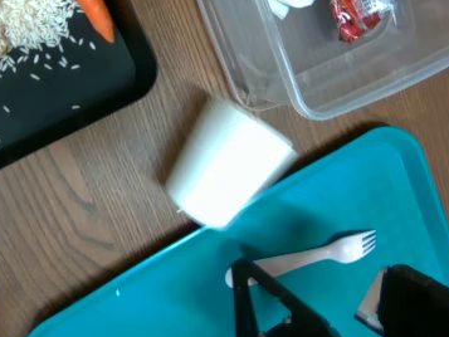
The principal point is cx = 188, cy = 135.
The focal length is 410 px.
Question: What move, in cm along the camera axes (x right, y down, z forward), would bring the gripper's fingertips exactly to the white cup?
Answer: [3.9, -1.9, 21.1]

